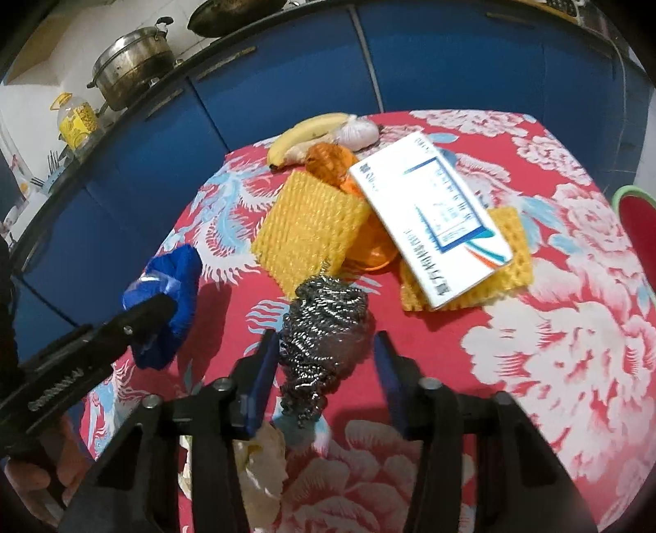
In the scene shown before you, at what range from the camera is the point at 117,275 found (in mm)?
673

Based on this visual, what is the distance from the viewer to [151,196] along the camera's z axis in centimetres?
63.3

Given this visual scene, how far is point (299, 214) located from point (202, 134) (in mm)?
535

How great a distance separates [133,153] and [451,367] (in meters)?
0.834

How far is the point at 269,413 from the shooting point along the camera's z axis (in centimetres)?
12.9

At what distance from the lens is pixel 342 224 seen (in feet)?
0.462

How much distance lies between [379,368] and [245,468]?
7.3 centimetres

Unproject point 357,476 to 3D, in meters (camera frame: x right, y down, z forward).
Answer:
(0.015, 0.102, 0.095)

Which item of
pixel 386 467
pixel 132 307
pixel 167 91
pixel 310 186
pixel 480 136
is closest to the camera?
pixel 386 467

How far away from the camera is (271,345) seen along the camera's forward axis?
103mm

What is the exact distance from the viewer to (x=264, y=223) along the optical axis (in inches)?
7.57

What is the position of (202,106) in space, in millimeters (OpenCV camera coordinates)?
(-291, -388, 445)

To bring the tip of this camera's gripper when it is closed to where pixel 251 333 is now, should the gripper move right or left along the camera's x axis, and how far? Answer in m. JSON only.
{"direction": "left", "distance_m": 0.054}

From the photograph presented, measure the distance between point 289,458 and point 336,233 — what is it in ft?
0.428

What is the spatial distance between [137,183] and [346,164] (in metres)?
0.759

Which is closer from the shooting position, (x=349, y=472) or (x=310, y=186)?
(x=349, y=472)

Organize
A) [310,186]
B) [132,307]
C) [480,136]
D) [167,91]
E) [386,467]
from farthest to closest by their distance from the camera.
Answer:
1. [167,91]
2. [480,136]
3. [310,186]
4. [132,307]
5. [386,467]

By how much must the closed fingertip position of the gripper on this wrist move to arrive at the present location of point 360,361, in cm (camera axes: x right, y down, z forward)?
(1.8, 1.4, 0.5)

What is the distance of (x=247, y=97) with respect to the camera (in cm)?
44.1

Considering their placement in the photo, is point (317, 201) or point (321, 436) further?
point (317, 201)

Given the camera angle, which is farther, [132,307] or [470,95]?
[470,95]

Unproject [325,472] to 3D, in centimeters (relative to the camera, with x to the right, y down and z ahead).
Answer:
(0.0, 10.3, 10.0)

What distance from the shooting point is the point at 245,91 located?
0.428m

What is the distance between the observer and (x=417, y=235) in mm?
116

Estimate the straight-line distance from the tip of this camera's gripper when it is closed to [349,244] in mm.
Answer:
55

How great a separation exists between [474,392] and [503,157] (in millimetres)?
242

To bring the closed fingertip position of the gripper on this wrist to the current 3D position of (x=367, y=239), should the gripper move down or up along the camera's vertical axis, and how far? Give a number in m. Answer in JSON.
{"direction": "up", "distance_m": 0.056}
